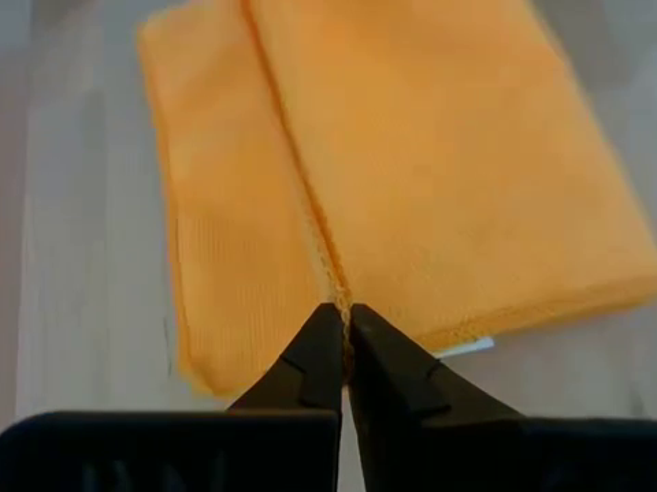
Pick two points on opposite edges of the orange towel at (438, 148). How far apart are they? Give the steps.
Physical span ≈ 16.9 cm
Endpoints: (170, 207), (589, 115)
Apparent span = √((589 − 170)² + (207 − 115)²) = 429 px
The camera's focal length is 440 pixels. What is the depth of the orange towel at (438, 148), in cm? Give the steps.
Depth = focal length × physical span / apparent span = 440 × 16.9 / 429 = 17.3 cm
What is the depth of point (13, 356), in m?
0.199
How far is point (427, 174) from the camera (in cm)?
16.6
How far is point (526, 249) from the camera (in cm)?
15.0
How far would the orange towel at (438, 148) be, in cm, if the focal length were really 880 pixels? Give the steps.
Depth = focal length × physical span / apparent span = 880 × 16.9 / 429 = 34.7 cm
